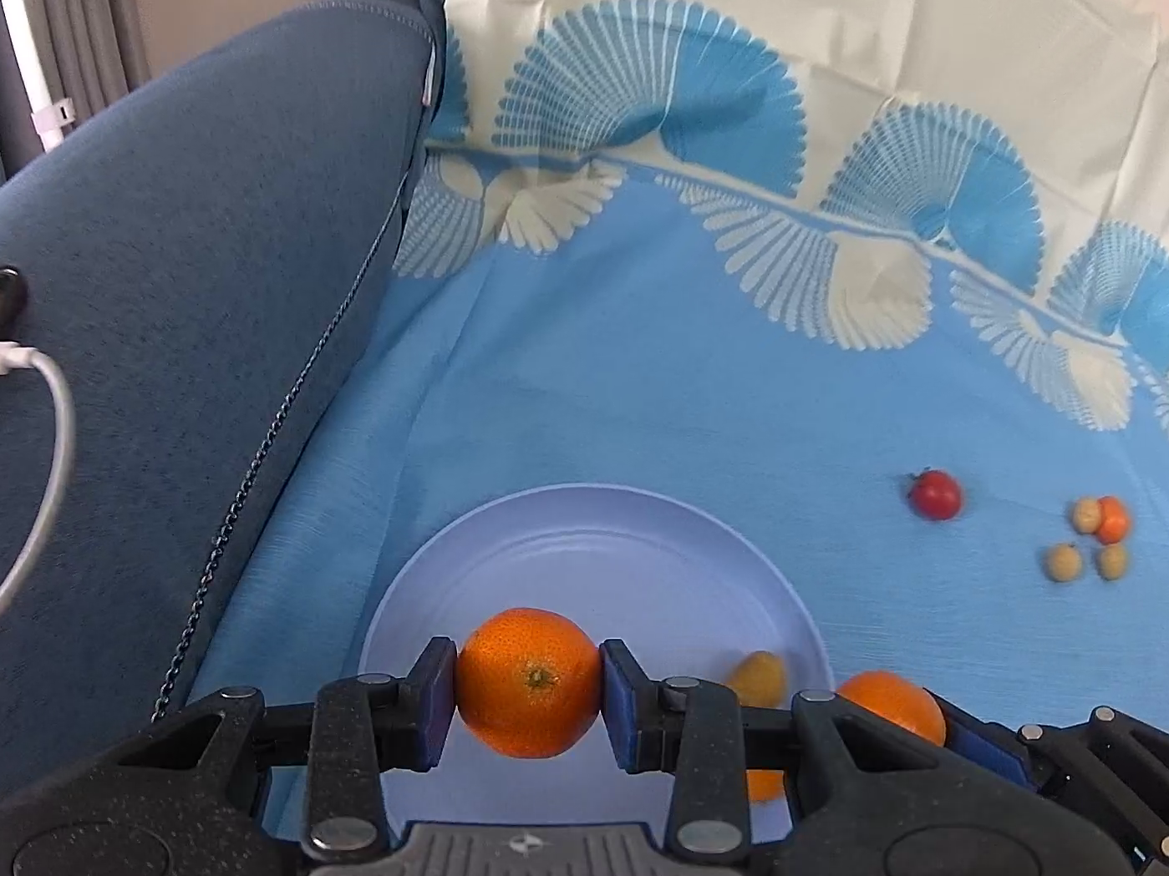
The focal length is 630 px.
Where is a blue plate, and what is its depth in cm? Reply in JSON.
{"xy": [642, 569], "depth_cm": 26.7}
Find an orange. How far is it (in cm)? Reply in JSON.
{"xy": [527, 674], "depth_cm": 13.4}
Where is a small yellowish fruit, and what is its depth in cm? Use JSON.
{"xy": [1060, 561], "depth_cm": 28.5}
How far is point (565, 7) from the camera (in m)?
0.35
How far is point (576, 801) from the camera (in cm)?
21.4
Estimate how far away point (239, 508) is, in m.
0.24
